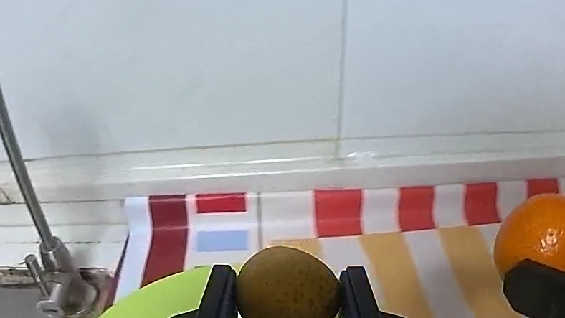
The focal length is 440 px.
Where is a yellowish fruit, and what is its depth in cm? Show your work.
Location: (286, 293)
Opposite edges: (237, 295), (337, 291)
Apparent size = sqrt((337 - 237)^2 + (295 - 291)^2) = 100 px
Real size ≈ 2.5 cm
Depth = focal length * real size / apparent size = 440 * 2.5 / 100 = 11.0 cm
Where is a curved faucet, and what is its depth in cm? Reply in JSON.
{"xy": [67, 293], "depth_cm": 27.8}
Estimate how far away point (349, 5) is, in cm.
29.8
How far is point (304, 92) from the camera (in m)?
0.334
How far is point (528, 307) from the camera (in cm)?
12.3
